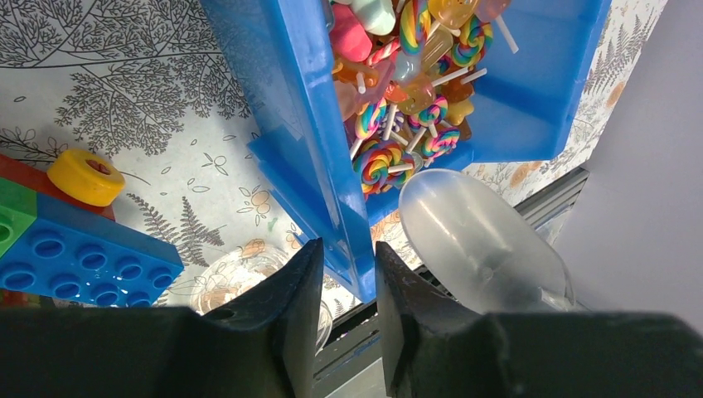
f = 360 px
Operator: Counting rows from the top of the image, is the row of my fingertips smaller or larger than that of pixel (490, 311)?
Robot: Smaller
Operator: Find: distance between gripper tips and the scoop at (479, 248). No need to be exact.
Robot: Approximately 3 in
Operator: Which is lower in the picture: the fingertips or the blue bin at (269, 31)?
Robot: The fingertips
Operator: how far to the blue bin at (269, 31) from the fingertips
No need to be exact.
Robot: Approximately 4 in
